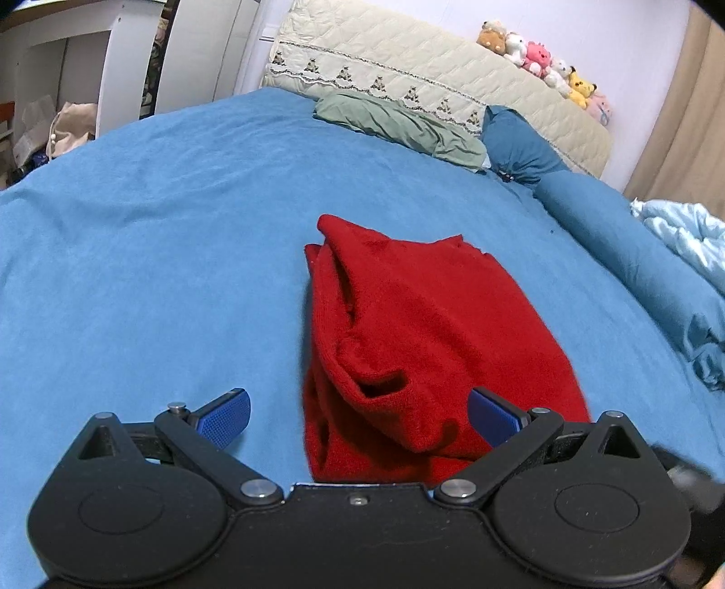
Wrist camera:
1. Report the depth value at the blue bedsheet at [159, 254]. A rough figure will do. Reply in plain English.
0.23 meters from the camera.
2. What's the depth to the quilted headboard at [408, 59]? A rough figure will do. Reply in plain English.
The quilted headboard at [408, 59] sits about 1.14 meters away.
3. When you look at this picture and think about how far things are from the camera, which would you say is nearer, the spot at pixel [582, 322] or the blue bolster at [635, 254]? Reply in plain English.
It looks like the spot at pixel [582, 322] is nearer.
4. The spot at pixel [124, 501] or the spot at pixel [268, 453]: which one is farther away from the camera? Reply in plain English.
The spot at pixel [268, 453] lies farther out.
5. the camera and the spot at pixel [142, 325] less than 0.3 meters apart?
yes
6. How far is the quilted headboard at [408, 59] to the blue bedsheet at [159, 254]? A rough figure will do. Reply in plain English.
I'd say 1.45 meters.
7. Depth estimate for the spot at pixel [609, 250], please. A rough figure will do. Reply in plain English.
Somewhere near 0.71 meters.
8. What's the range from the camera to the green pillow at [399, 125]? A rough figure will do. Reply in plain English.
Around 1.00 meters.
